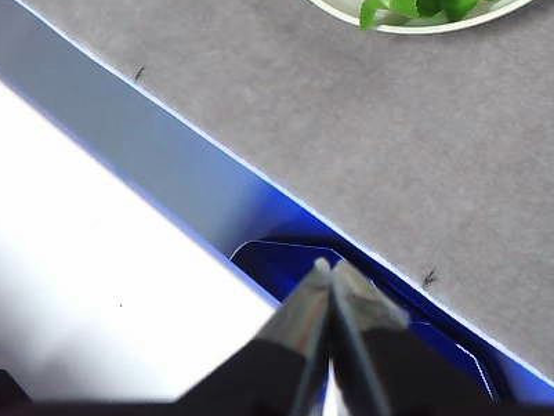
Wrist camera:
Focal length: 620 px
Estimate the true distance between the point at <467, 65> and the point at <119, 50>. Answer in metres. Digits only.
0.218
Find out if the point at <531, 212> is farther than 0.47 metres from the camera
Nope
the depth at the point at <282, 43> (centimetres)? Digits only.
36.1
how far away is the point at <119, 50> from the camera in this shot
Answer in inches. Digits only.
15.8
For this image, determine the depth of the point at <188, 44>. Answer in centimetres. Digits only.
38.4
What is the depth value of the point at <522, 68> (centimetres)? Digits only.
30.7
